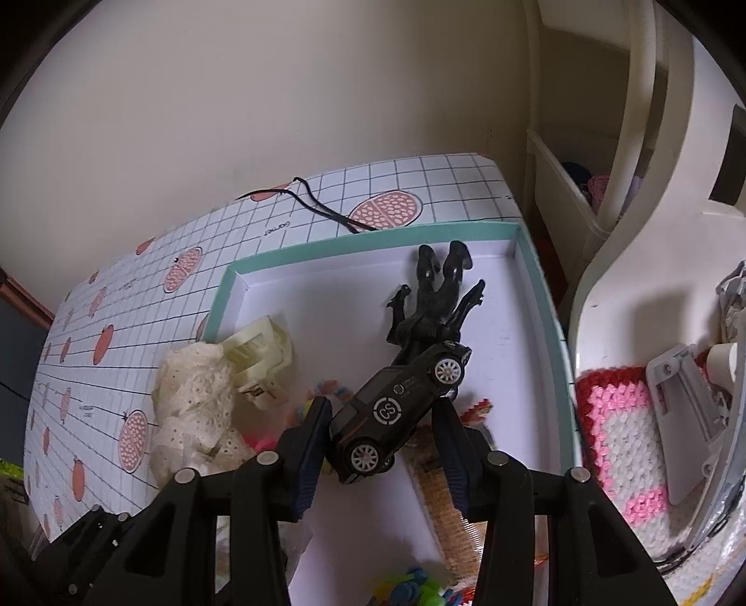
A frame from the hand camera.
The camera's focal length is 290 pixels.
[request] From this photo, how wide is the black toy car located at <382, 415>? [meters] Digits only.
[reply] 0.025
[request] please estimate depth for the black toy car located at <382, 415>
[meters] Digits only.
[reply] 0.101
